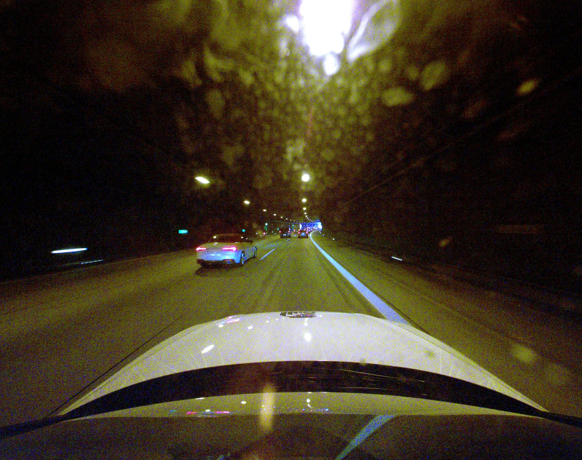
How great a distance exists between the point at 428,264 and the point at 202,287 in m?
7.71

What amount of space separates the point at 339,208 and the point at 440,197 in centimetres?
1921

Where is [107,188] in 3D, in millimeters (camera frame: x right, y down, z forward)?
(-10741, -2254, 12451)

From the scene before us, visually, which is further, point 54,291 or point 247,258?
point 247,258

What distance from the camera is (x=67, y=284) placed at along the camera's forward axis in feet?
21.1

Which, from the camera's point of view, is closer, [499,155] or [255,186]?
[499,155]

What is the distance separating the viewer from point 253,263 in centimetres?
999

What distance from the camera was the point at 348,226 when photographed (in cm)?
2415

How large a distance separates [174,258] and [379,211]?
12707 mm

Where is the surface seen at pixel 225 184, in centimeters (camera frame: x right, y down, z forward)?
(-516, -322, 1621)

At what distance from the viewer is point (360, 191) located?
691 inches

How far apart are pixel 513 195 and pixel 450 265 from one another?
307 cm

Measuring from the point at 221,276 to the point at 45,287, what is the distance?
471cm

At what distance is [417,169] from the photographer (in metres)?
9.53

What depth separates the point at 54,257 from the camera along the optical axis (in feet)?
31.4

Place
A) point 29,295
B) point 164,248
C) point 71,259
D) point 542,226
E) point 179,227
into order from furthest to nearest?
point 179,227, point 164,248, point 71,259, point 29,295, point 542,226

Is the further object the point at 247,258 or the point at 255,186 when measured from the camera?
the point at 255,186

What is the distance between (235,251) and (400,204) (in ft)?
28.0

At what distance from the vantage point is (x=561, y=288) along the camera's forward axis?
4429mm

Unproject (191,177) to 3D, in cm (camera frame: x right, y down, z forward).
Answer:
(-649, -318, 1364)

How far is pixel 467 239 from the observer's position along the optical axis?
22.3ft

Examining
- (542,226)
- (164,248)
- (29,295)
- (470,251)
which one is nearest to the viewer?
(542,226)

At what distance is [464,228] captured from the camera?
698cm
